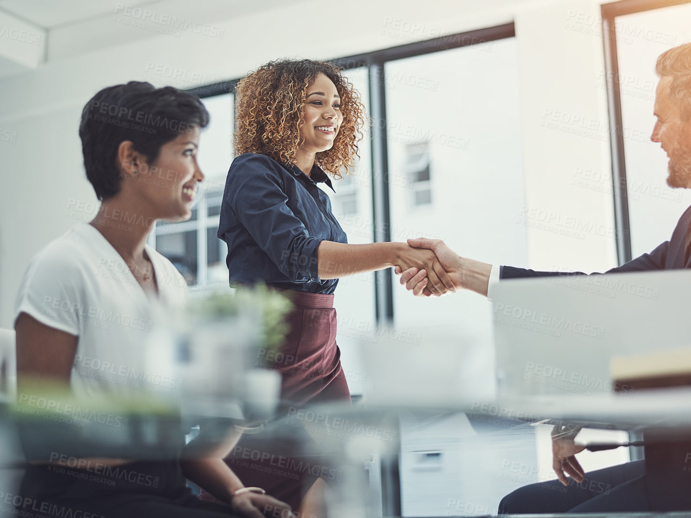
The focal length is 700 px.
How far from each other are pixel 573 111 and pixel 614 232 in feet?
1.49

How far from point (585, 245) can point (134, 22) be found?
70.9 inches

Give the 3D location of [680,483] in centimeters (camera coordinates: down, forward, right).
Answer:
(29, 90, 43)

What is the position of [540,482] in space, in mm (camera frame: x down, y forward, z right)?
(334, 1040, 291)

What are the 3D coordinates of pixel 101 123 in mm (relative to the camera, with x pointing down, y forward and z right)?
(-189, 989, -339)

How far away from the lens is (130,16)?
2.57m

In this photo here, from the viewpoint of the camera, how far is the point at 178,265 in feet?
3.60

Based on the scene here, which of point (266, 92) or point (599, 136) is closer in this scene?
point (266, 92)

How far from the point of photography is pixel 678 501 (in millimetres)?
910

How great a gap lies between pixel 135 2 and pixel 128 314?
6.50 feet

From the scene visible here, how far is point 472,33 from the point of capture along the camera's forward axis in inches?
107

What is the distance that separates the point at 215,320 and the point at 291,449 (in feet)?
0.68

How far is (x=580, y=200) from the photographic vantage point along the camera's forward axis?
243 centimetres

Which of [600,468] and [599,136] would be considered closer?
[600,468]

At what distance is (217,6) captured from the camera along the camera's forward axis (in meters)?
2.72

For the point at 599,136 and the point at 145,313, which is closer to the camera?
the point at 145,313

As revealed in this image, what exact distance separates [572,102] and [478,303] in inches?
31.2

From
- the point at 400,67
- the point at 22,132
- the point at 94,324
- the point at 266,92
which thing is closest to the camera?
the point at 94,324

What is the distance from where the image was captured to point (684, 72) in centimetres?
121

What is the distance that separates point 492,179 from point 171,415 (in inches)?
77.9

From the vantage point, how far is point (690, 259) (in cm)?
108

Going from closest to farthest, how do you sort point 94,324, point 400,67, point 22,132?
point 94,324
point 22,132
point 400,67

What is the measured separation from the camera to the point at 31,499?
3.06ft
